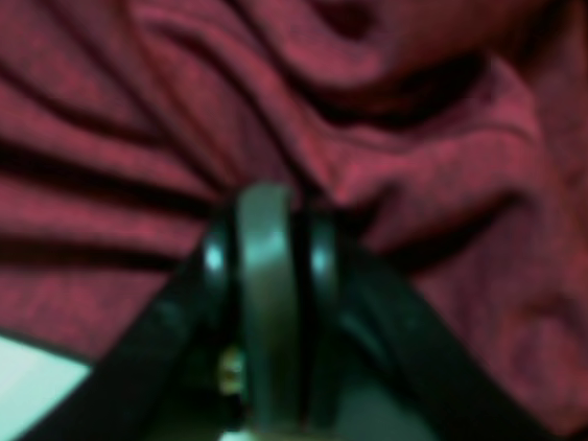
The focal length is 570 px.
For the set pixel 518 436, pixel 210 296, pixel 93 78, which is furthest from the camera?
pixel 93 78

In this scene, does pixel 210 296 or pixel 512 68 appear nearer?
pixel 210 296

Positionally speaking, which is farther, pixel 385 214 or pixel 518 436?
pixel 385 214

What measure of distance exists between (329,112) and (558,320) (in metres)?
0.065

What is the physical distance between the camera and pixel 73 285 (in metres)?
0.115

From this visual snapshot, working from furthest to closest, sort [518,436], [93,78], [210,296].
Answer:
[93,78] → [210,296] → [518,436]

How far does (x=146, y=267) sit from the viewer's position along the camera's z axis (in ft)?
0.390

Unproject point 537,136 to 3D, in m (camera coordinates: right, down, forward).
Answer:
(0.050, -0.017, 0.120)

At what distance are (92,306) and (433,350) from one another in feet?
0.234

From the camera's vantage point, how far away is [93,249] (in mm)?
116

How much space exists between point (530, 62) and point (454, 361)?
0.270 feet

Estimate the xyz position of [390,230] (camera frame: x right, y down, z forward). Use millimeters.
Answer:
(19, 2, 113)

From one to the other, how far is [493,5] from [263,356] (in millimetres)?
84

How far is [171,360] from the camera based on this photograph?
0.239ft

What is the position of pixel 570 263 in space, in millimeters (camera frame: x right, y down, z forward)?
(56, 9, 116)

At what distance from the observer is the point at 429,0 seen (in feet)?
0.381

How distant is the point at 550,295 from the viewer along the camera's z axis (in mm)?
116

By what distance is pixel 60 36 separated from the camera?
0.385 feet

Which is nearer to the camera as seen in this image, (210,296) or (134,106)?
(210,296)

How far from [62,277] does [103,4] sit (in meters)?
0.054

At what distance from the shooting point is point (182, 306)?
0.277 feet

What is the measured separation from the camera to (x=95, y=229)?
0.115m

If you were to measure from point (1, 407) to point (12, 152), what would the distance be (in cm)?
5.2
